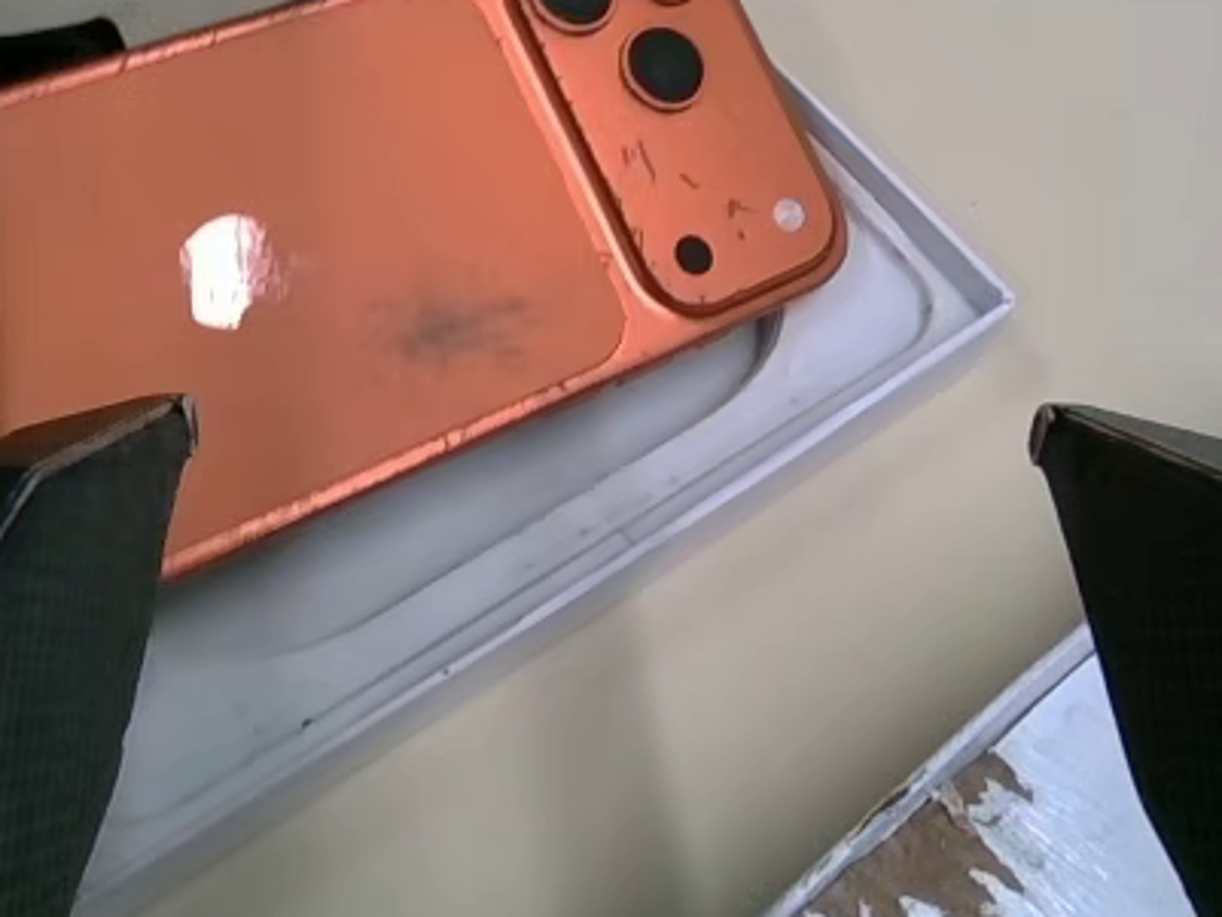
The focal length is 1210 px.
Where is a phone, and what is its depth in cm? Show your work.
Location: (385, 214)
Edge pixels: (202, 33), (399, 472)
Span in pixels = sqrt((399 - 202)^2 + (472 - 33)^2) = 481 px
Actual span: about 7.2 cm
Depth = focal length * actual span / span in pixels = 1210 * 7.2 / 481 = 18.1 cm
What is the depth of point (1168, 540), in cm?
8.2
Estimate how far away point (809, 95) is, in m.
0.24
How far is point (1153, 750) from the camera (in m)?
0.08
